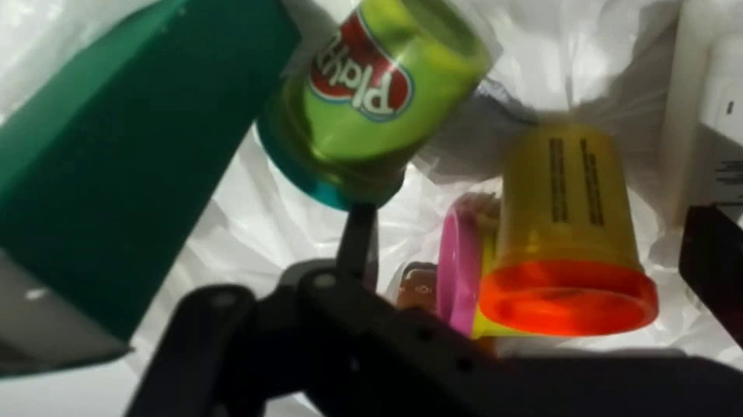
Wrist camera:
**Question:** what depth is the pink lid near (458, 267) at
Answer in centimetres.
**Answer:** 20.2 cm.

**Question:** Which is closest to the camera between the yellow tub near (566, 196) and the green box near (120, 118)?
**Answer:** The green box.

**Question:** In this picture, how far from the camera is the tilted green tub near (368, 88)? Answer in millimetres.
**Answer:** 148 mm.

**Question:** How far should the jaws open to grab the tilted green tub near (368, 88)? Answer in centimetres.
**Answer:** 3.8 cm.

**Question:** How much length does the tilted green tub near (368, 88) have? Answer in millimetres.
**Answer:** 66 mm.

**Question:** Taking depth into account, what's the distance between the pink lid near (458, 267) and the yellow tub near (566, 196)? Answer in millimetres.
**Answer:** 53 mm.

